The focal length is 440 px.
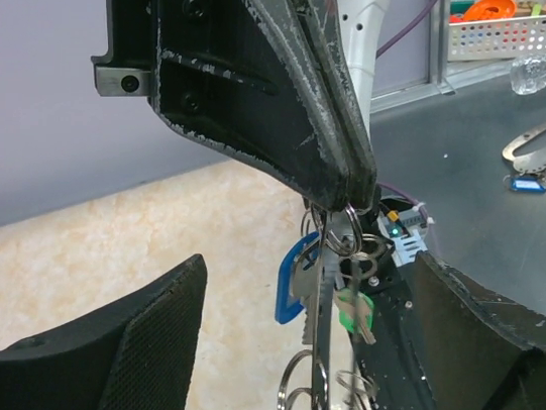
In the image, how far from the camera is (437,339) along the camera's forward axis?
114 millimetres

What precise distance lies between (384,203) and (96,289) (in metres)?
0.443

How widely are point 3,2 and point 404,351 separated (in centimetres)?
69.3

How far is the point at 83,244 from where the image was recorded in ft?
2.419

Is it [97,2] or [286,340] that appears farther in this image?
[97,2]

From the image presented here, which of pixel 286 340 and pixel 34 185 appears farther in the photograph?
pixel 34 185

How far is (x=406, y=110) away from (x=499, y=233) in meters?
0.303

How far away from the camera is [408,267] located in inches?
21.68

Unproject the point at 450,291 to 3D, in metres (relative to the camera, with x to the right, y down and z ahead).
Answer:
(0.045, 0.022, 0.106)

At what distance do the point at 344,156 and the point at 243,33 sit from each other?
0.174ft

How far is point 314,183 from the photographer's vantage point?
11.3cm

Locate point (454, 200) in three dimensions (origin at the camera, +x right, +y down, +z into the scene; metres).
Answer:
(0.260, -0.007, 0.603)

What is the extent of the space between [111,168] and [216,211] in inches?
10.04

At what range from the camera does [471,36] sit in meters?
0.778

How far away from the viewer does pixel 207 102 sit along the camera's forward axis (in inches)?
5.97

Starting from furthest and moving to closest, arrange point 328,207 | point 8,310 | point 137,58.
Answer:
point 8,310
point 137,58
point 328,207

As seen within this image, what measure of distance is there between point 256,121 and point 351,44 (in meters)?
0.370

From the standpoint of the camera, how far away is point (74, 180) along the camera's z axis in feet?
2.772

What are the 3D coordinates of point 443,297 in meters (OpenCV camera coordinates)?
(0.045, 0.024, 0.111)

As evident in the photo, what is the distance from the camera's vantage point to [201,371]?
534 mm

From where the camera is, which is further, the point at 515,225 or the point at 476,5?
the point at 476,5

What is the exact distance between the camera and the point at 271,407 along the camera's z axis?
0.486m

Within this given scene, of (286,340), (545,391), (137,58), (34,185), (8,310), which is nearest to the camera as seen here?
(545,391)
